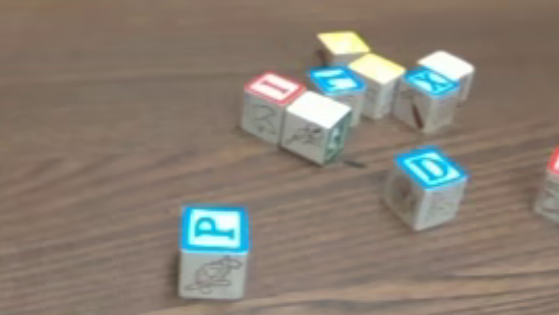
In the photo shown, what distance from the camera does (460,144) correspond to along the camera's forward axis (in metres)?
0.449

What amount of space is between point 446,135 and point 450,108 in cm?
1.8

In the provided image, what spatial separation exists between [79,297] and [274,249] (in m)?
0.098

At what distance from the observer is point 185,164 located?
39.6 centimetres

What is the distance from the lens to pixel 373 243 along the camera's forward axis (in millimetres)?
364

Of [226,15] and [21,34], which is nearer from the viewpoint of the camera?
[21,34]

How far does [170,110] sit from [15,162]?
0.348 feet

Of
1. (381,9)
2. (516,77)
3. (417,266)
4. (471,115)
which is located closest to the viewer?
(417,266)

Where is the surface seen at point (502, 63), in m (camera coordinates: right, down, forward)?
(0.182, -0.078, 0.554)

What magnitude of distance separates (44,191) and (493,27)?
0.425 meters

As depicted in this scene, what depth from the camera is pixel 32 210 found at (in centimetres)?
35.1

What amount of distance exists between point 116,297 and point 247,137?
14.8 centimetres

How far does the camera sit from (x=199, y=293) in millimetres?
316

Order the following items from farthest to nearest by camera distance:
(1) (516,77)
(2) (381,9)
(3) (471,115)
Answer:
(2) (381,9) > (1) (516,77) > (3) (471,115)

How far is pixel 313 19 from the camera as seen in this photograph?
582mm

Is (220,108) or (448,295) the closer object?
(448,295)

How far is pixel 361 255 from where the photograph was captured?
354mm

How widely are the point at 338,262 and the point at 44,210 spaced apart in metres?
0.155

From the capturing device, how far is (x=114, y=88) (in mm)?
455

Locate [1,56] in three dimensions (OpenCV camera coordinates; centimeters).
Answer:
(-20.1, -7.2, 47.1)

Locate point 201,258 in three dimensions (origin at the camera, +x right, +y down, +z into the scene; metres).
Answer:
(-0.035, 0.044, 0.302)

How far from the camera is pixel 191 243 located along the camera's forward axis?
304 millimetres

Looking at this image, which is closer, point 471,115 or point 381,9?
point 471,115
